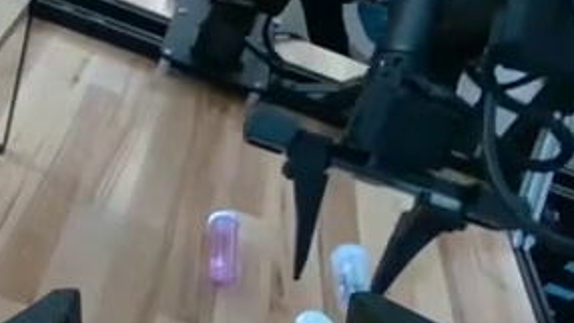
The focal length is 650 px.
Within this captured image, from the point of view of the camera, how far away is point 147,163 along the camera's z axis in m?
0.600

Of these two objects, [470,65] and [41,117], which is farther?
[41,117]

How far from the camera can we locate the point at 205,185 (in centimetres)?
61.3

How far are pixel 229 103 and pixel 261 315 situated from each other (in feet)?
0.964

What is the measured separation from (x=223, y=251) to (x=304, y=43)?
42.8 cm

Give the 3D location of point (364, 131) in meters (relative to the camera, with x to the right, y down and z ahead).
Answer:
(0.046, -0.018, 0.425)

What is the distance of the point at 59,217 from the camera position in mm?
503

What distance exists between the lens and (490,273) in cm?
70.0

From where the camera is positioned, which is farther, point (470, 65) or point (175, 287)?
point (175, 287)

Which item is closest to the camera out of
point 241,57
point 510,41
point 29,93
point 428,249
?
point 510,41

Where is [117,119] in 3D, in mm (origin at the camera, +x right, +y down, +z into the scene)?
(-169, -42, 631)

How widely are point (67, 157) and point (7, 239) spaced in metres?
0.117

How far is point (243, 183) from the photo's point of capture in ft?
2.104

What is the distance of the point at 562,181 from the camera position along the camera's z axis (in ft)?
2.885

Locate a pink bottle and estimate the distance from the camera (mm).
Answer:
(221, 245), 541 mm

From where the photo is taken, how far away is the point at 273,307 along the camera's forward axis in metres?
0.533

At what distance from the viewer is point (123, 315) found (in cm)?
46.0

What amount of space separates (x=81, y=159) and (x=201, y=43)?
23.7 centimetres
